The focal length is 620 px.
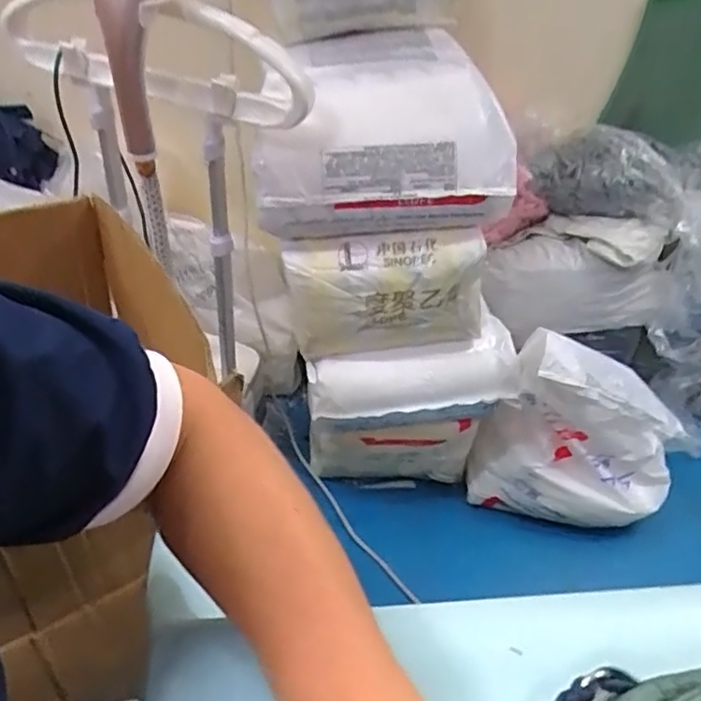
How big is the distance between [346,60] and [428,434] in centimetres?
67.2

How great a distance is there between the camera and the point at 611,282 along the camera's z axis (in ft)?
3.943

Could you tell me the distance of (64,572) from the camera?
1.723ft

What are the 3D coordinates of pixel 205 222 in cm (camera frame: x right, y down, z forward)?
(-29.0, -25.5, 124.6)

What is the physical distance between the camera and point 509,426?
123.3cm

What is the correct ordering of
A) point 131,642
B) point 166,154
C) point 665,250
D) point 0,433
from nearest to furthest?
point 0,433
point 131,642
point 166,154
point 665,250

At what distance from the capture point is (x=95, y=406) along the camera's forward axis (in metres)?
0.264

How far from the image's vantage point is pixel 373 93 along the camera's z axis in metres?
0.932

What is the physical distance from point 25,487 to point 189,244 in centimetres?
110.6

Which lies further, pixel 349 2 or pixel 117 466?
pixel 349 2

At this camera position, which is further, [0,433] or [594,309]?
[594,309]

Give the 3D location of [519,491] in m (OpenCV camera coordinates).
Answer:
(0.328, 0.273, 1.212)

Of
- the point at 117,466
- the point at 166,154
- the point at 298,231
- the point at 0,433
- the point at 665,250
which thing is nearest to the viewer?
the point at 0,433

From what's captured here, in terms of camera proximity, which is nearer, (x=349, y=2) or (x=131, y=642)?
(x=131, y=642)

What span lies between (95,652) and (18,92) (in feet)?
3.378

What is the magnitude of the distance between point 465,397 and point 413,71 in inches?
21.18

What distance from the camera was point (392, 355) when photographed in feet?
3.521

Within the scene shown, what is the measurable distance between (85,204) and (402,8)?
54.9 centimetres

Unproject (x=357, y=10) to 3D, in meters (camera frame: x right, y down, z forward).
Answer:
(0.011, -0.524, 0.963)

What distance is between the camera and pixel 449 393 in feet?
3.591

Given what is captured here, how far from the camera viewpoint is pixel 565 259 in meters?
1.139

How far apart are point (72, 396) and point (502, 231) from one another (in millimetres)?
1080

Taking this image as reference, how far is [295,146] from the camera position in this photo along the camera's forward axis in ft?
2.722
